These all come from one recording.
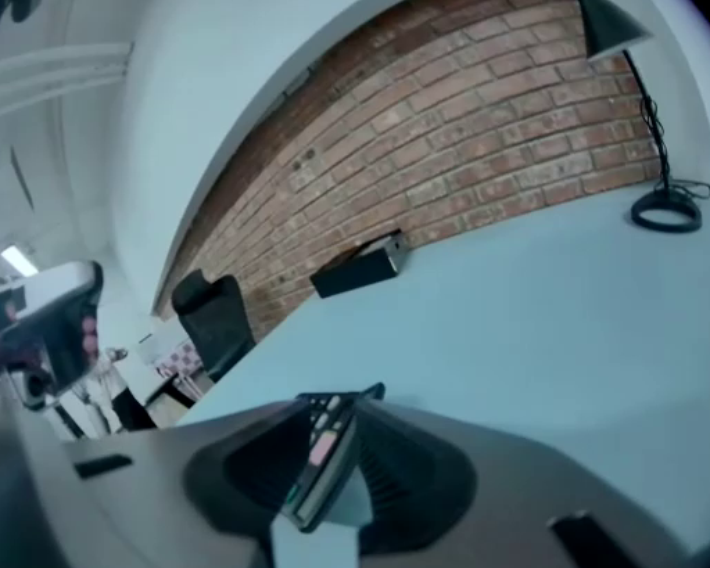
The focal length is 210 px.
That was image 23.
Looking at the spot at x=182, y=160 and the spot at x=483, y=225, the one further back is the spot at x=182, y=160.
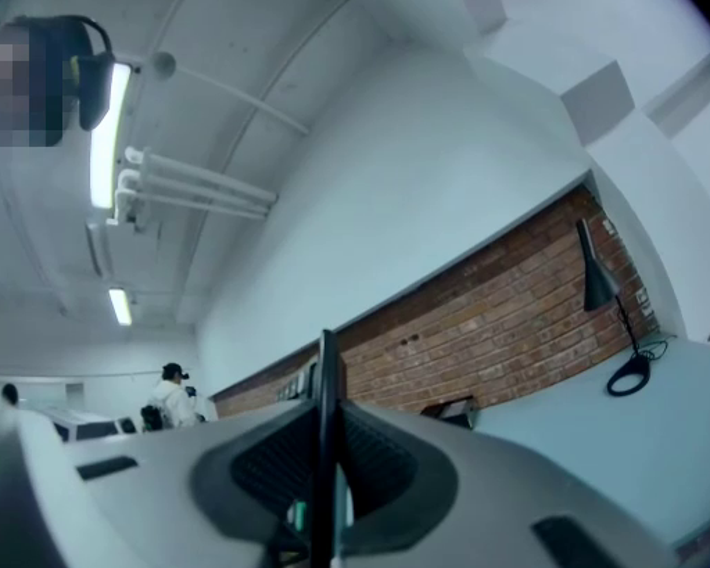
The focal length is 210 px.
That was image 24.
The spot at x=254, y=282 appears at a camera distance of 73.1 inches.
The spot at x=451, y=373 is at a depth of 35.3 inches.
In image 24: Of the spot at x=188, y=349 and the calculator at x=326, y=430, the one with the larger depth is the spot at x=188, y=349.
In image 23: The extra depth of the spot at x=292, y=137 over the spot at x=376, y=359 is 14.1 inches.
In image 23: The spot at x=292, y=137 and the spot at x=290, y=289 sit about 25.6 inches from each other.
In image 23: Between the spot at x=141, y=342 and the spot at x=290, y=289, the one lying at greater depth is the spot at x=141, y=342.
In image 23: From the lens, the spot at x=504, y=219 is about 19.6 inches away.
